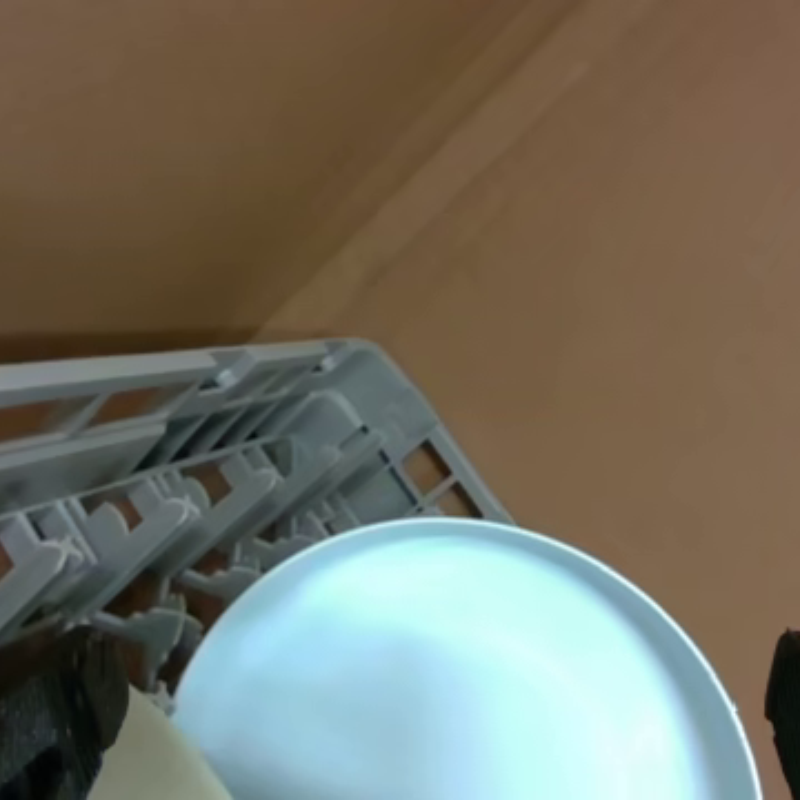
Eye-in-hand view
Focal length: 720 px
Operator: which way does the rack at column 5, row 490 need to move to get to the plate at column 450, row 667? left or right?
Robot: Right.
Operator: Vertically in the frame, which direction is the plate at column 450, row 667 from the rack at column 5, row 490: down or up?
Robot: Down.
